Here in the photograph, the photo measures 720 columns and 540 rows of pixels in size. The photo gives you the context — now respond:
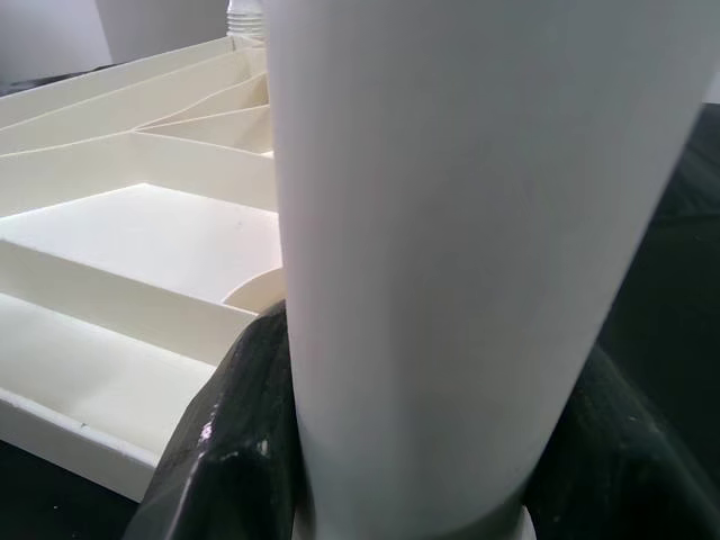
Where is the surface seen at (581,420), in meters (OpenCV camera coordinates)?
(0.028, 0.020, 0.056)

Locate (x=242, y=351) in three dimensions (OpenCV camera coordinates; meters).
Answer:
(-0.016, 0.013, 0.064)

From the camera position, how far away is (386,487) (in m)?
0.057

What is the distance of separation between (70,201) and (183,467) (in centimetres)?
25.0

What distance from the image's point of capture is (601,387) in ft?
0.190

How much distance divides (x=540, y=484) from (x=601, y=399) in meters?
0.015

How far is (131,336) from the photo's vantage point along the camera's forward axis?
0.170 m

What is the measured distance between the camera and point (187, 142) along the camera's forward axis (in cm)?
27.5

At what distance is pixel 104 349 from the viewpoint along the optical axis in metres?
0.165

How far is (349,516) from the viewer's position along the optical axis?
61 millimetres

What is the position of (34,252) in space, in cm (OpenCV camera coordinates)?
(-12.5, -0.4, 17.4)

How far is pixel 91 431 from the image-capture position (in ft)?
0.360

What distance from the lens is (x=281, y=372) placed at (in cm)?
6.1

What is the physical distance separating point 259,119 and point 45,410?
24.5cm

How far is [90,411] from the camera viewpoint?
0.459 feet

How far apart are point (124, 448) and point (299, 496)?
0.202 ft

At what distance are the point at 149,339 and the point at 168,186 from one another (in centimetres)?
12.9
